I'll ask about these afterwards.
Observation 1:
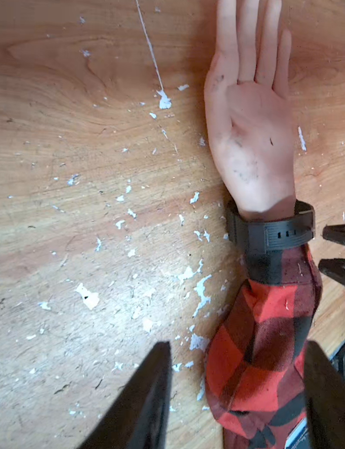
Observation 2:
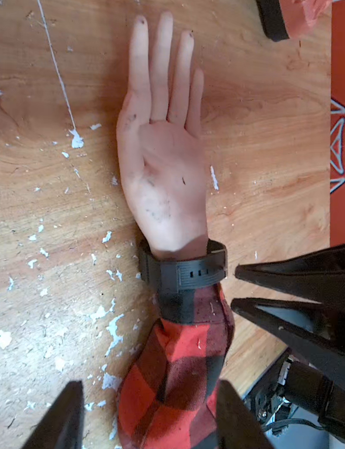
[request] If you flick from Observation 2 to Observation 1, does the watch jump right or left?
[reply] right
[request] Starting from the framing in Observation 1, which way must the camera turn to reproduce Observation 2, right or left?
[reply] right
